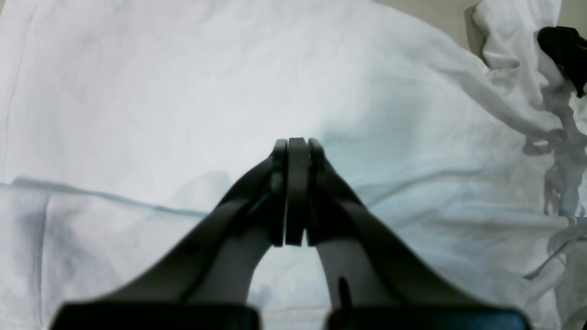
Input: The point at (366, 258) — depth, in cm? Answer in JSON.
Output: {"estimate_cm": 6.2}
Input: Quick one: depth of the point at (549, 91), in cm? Answer in JSON.
Output: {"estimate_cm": 28.1}
Input: What's the z-distance of the point at (89, 115) from the camera, in cm? Answer in JSON.
Output: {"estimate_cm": 16.8}
Input: Give the depth of the point at (243, 206) relative to the camera. Use cm. Answer in JSON.
Output: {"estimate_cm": 7.7}
Input: Is the point at (134, 25) at less than 30 centimeters from the camera? Answer in JSON.
Output: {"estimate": true}
Input: Please determine whether the point at (30, 112) is closer to the camera than the point at (521, 74). Answer in JSON.
Output: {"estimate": true}
Input: Straight-line distance, the point at (89, 115) to the point at (549, 91), in cm? Answer in JSON.
Output: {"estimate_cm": 44.8}
